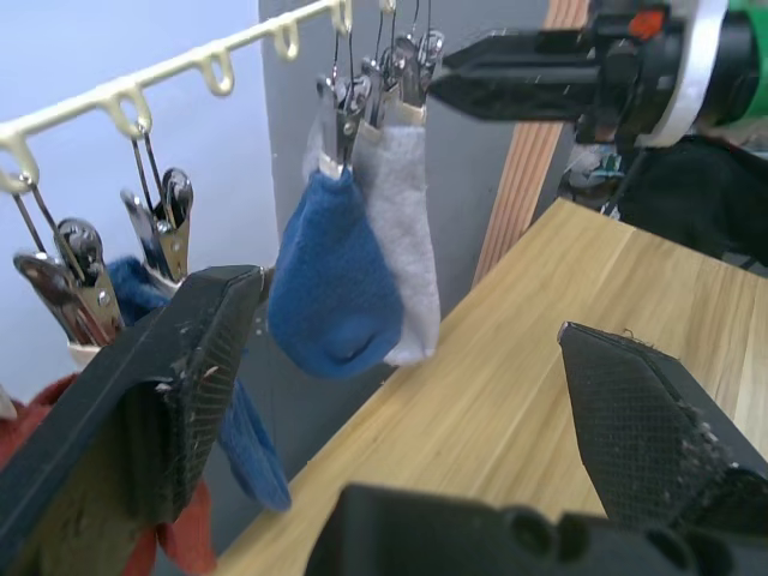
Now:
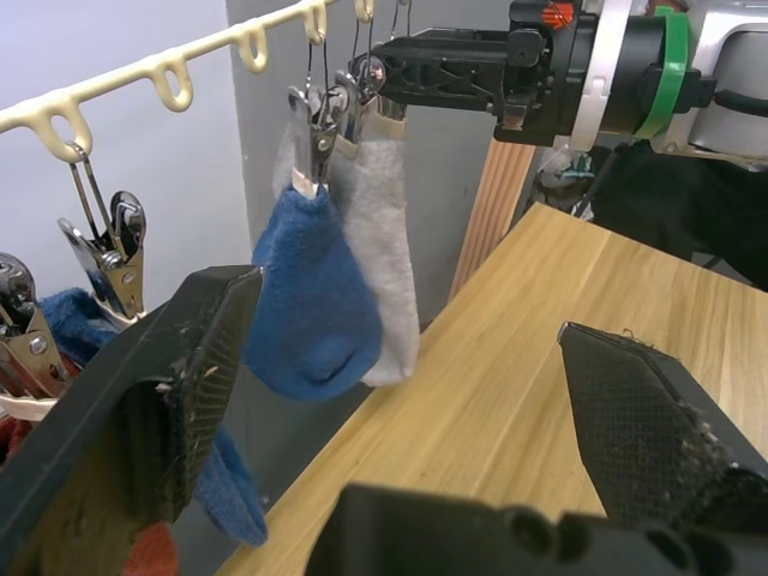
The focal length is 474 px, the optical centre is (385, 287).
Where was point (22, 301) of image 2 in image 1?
[90, 262]
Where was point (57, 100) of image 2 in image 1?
[125, 86]
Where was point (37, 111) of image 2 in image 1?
[110, 95]
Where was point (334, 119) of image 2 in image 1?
[358, 105]
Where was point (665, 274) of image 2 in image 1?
[688, 269]
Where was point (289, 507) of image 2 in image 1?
[312, 477]
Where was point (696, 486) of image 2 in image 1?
on the gripper
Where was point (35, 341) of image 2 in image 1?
[102, 295]
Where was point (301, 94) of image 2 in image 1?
[328, 81]
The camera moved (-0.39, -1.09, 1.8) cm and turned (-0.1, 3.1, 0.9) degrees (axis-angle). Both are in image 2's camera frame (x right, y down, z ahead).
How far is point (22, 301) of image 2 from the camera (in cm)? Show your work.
In image 1: (90, 262)
Lens distortion: too large to triangulate
Depth: about 12.4 cm
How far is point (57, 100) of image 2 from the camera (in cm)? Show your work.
In image 1: (125, 86)
Lens distortion: small
Without the rotation = (125, 86) rotated by (0.1, -3.1, -0.9) degrees = (87, 83)
Shift in x = 87 - 57 = 30 px
Pixels from centre = 87 - 385 = -298 px
Depth = (focal length * move right - pixels from centre * move ahead) / shift = (474 * (-0.39) - (-298) * 1.8) / 30 = (-184.86 - (-536.4)) / 30 = 351.54 / 30 = 11.7 cm
